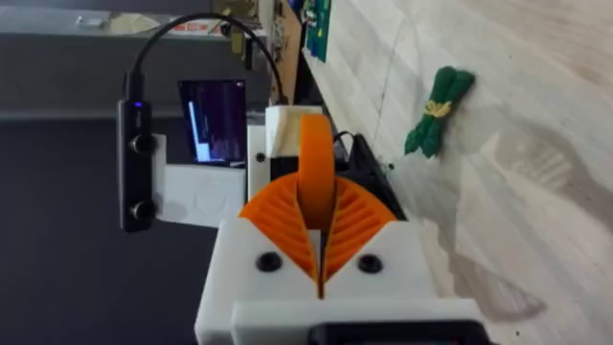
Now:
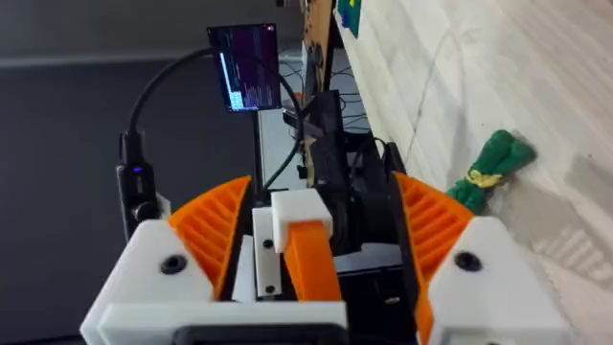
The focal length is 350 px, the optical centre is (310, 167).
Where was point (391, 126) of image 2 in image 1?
[358, 120]
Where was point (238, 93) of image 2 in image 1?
[206, 145]
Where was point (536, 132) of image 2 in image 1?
[473, 61]
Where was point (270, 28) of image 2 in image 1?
[239, 84]
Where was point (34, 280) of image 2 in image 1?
out of view
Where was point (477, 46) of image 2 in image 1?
[425, 20]
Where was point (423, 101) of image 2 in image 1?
[386, 84]
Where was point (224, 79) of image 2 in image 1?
[192, 131]
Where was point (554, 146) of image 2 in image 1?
[486, 64]
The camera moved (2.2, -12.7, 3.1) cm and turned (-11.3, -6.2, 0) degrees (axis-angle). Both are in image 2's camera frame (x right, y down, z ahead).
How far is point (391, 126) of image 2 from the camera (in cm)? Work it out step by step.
Match in image 1: (358, 120)
Lens distortion: small
Without the rotation = (358, 120) rotated by (11.3, 6.2, 0) degrees = (401, 45)
Shift in y = 45 - 126 = -81 px
Pixels from centre = 45 - 167 = -122 px
Depth = (focal length * move down - pixels from centre * move ahead) / shift = (350 * (-12.7) - (-122) * 3.1) / (-81) = (-4445 - (-378.2)) / (-81) = -4066.8 / (-81) = 50.2 cm
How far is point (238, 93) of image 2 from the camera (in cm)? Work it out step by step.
Match in image 1: (206, 145)
Lens distortion: small
Without the rotation = (206, 145) rotated by (11.3, 6.2, 0) degrees = (244, 75)
Shift in y = 75 - 93 = -18 px
Pixels from centre = 75 - 167 = -92 px
Depth = (focal length * move down - pixels from centre * move ahead) / shift = (350 * (-12.7) - (-92) * 3.1) / (-18) = (-4445 - (-285.2)) / (-18) = -4159.8 / (-18) = 231.1 cm
